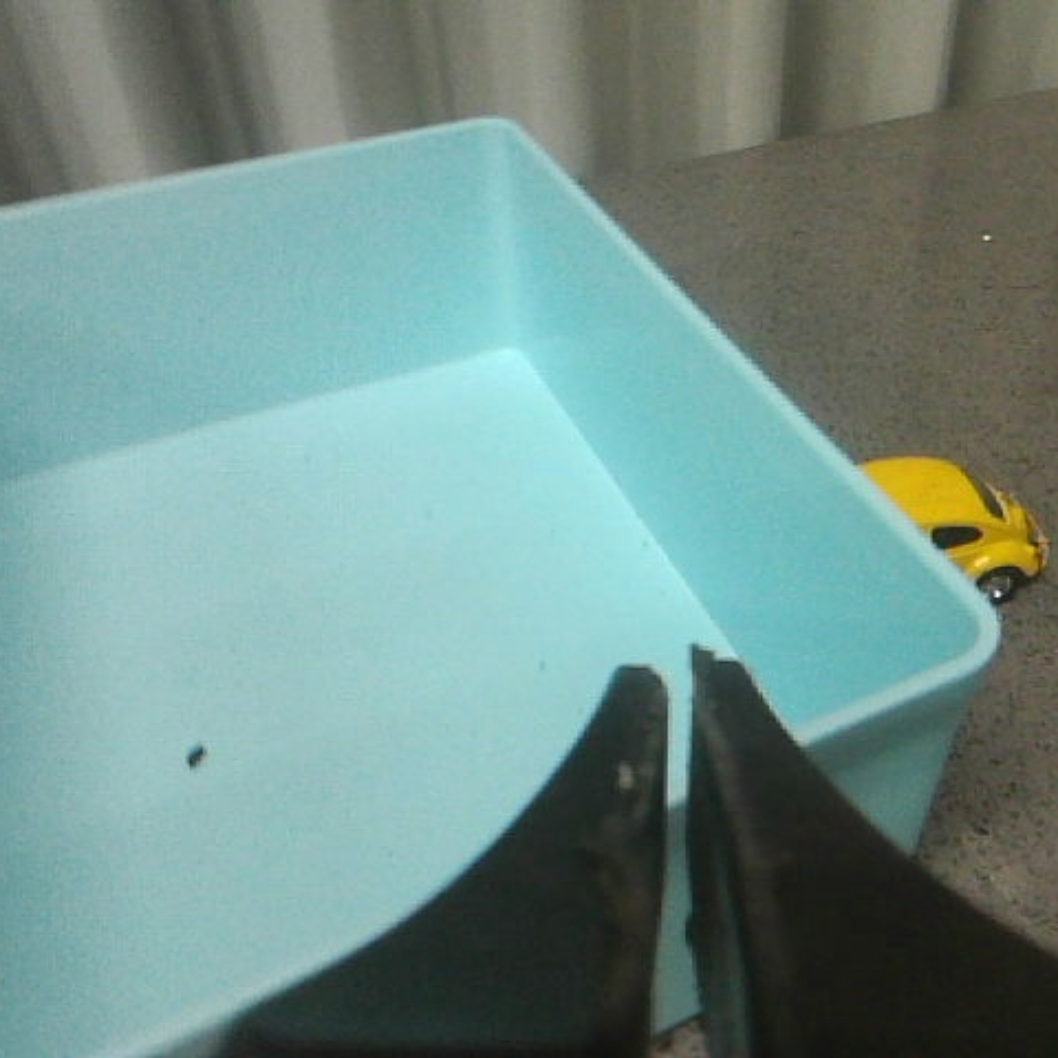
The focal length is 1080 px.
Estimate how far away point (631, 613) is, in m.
0.359
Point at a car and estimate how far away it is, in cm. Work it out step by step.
Position in the image: (957, 521)
Endpoints: (912, 457), (1034, 579)
Size in pixels = √((1034 − 912)² + (579 − 457)²) = 173 px
Actual size ≈ 5.7 cm
Depth = focal length × actual size ÷ size in pixels = 1080 × 5.7 ÷ 173 = 35.6 cm
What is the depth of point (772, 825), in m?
0.079
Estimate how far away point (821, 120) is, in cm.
67.8
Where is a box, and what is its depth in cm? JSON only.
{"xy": [300, 574], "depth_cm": 37.7}
